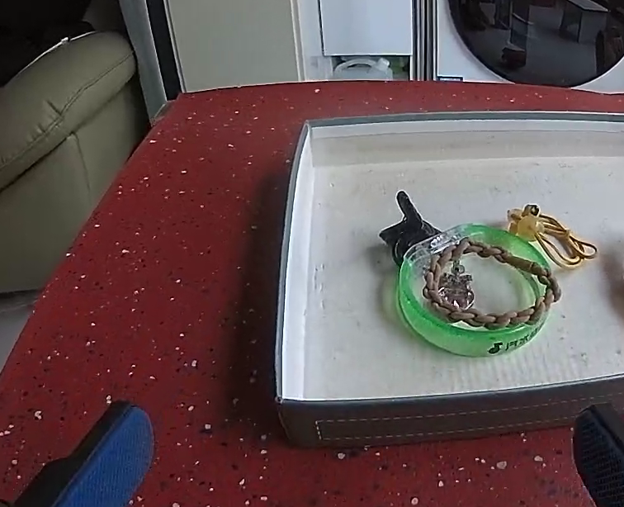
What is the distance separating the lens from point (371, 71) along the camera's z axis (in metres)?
1.251

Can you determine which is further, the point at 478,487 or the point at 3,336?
the point at 3,336

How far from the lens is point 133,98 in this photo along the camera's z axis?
106.9 centimetres

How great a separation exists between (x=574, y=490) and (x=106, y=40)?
42.91 inches

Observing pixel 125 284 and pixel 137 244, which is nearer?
pixel 125 284

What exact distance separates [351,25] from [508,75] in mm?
416

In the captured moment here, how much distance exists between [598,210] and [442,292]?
0.130 m

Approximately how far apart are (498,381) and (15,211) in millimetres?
898

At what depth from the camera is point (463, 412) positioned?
6.69 inches

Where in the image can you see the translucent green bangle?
(472, 301)

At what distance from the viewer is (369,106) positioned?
0.420 m

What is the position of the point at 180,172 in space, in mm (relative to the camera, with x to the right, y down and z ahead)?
(-100, -61, 374)

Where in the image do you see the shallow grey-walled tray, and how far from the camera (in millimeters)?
[522, 409], 169 millimeters

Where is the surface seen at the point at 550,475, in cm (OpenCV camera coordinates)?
(9.1, 8.7, 16.9)

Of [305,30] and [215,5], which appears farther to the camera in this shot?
[305,30]

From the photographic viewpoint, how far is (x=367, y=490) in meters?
0.178

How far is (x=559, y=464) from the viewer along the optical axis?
0.562 ft

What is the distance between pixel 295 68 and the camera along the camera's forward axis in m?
0.961

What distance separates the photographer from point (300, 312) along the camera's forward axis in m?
0.244
